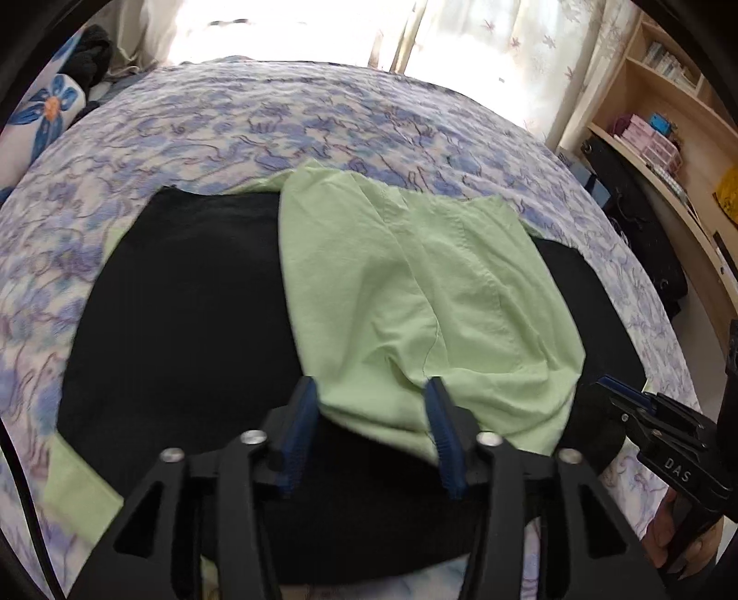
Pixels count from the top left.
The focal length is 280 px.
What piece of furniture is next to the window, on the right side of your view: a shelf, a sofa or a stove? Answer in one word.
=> Shelf
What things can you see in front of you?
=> I can see black and light green cloth on a patterned bedspread, curtains, a wooden shelf with items on it, a black bag, and a hand holding another gripper.
Next, the distance between pixel (329,266) and the point at (323,120). In centimetres, please. Reply in plain English.
=> The estimated distance from the point at (323,120) to pixel (329,266) is 34.4 cm.
From the camera, how far is the point at (323,120)? In centimetres, please. Reply in plain English.
=> Seen from the camera, the point at (323,120) lies at a depth of 37.1 cm.
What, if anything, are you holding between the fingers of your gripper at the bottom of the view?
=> The gripper's fingers are open and don't appear to be holding anything.
Estimate the distance from the camera to pixel (174,305). In centimetres, please. Reply in plain English.
=> Seen from the camera, pixel (174,305) lies at a depth of 15.6 cm.
Is it pixel (441,105) or pixel (230,112) that's closer to the camera? Reply in plain English.
=> Between pixel (441,105) and pixel (230,112), the lens is nearest to pixel (230,112).
